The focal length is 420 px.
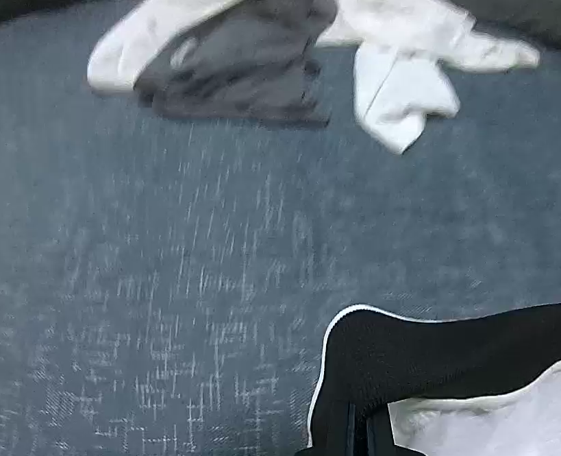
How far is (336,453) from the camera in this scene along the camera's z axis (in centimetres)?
8.3

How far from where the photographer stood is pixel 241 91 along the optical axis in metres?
0.342

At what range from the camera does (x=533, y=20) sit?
20.82 inches

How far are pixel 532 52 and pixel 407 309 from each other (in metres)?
0.502

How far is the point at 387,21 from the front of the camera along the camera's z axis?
453mm

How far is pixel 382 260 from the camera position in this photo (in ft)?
0.816

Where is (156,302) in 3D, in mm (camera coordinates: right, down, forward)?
(-69, 38, 222)

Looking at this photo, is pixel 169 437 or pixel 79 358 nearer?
pixel 169 437

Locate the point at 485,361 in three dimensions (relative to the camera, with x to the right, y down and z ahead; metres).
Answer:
(0.069, 0.044, 0.125)

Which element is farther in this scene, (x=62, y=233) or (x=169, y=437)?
(x=62, y=233)

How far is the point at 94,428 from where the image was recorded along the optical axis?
17.4cm

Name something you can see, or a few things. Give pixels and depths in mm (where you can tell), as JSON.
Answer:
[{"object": "blue bed", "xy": [82, 280], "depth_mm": 230}, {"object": "black band", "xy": [493, 348]}]

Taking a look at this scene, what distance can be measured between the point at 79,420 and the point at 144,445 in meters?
0.038

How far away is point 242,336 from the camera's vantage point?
211 millimetres

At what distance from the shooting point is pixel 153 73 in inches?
13.31

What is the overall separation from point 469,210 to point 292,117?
155mm

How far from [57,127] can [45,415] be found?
9.69 inches

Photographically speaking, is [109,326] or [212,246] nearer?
[109,326]
